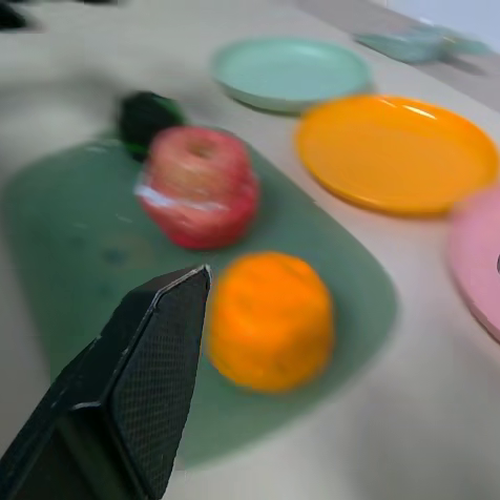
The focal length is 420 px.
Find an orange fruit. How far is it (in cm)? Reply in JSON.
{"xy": [271, 312], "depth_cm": 20.0}
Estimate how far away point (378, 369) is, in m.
0.239
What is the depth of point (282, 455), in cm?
20.2
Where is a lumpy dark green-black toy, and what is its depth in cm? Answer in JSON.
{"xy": [147, 112], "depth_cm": 33.6}
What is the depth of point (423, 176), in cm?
37.8
